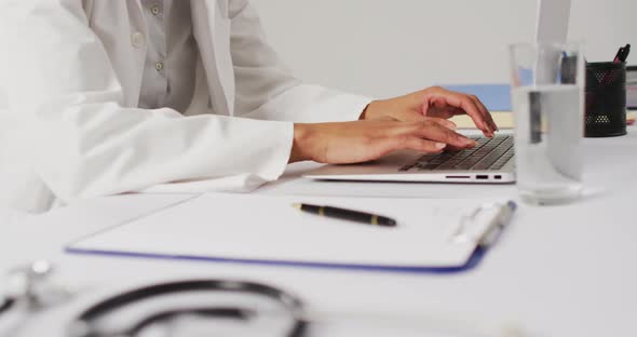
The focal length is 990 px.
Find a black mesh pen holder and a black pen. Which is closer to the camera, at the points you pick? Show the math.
Black mesh pen holder: at (606, 99), depth ≈ 125.5 cm
Black pen: at (348, 215), depth ≈ 77.9 cm
Depths: 77.9 < 125.5
Answer: black pen
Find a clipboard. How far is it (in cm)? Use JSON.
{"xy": [309, 236], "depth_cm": 74.6}
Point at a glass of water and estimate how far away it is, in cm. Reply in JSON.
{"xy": [549, 120], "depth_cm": 83.2}
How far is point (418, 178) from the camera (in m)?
0.984
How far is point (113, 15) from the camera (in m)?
1.202
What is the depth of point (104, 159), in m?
0.983
